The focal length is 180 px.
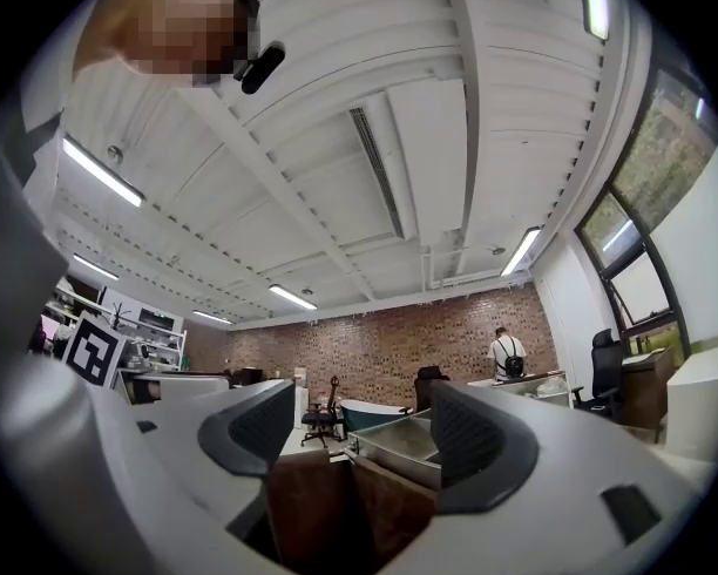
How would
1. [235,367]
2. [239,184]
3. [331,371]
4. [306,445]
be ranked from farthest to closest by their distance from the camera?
[235,367]
[331,371]
[306,445]
[239,184]

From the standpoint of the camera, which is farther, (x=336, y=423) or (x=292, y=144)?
(x=336, y=423)

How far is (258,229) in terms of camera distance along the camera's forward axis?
212.0cm

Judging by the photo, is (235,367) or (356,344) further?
(235,367)

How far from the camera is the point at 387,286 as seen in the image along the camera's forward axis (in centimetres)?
378.5

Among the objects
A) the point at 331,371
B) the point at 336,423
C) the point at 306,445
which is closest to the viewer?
the point at 306,445

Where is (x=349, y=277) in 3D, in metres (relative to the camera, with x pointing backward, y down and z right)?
(-3.045, -0.172, -0.173)

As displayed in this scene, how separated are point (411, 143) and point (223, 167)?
1.710 meters

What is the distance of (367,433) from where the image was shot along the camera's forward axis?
0.389 meters

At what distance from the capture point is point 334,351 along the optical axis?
3.892 m

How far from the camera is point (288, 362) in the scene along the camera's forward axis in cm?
421.9

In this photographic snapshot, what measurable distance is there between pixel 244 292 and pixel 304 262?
221.4 centimetres

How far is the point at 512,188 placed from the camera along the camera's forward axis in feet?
5.087

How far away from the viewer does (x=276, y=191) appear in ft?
4.810

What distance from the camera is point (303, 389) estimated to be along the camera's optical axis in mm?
3488

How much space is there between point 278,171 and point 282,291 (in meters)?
1.885

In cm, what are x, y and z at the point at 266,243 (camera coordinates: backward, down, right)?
(-239.4, -64.7, -135.1)

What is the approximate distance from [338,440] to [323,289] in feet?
9.725

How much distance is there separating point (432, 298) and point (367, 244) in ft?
6.284

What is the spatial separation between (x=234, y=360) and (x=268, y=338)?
1.747m

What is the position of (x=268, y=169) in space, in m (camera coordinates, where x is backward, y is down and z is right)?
(-1.333, -1.069, -0.825)

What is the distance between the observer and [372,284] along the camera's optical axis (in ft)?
12.074

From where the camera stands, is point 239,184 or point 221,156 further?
point 239,184
